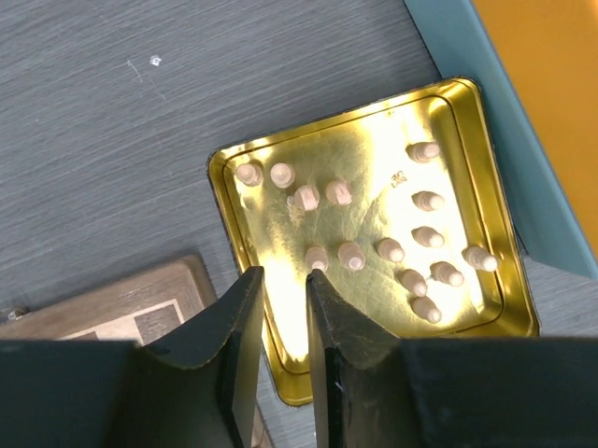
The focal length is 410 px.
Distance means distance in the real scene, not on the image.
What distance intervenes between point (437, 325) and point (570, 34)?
20.5cm

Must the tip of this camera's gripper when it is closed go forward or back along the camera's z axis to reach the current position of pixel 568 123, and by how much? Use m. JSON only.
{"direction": "forward", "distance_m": 0.036}

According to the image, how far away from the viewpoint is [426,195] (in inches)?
10.94

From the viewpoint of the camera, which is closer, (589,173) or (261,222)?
(589,173)

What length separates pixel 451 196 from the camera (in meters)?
0.292

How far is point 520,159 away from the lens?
0.776 feet

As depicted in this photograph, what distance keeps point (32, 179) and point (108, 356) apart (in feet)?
1.084

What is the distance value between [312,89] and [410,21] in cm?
8.3

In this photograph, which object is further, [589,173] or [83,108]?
[83,108]

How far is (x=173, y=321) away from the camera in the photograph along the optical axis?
280 mm

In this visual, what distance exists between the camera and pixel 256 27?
289 millimetres

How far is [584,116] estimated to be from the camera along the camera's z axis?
0.173 metres

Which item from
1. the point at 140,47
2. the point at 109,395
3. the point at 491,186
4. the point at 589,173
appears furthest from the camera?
the point at 140,47

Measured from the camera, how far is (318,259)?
0.293 m

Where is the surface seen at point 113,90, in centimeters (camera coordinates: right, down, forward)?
(-13.7, -9.9, 29.5)

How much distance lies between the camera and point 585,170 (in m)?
0.190

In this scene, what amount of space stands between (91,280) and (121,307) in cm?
4.5

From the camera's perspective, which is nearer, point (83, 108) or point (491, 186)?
point (491, 186)

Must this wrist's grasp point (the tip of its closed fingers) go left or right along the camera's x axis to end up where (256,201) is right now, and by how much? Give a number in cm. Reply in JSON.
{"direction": "left", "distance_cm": 2.5}

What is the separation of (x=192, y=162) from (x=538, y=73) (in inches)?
8.65

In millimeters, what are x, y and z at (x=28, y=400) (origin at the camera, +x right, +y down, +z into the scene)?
(-21, 14, 30)

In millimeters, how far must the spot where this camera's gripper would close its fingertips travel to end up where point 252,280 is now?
25

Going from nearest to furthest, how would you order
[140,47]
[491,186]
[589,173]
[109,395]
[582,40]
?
[109,395], [582,40], [589,173], [491,186], [140,47]

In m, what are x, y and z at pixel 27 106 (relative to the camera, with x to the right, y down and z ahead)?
(-0.204, -0.088, 0.297)

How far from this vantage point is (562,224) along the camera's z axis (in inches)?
8.91

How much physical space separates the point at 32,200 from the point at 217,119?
0.156 meters

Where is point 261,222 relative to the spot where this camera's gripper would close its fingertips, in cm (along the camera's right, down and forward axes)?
(-2.2, -2.1, 14.7)
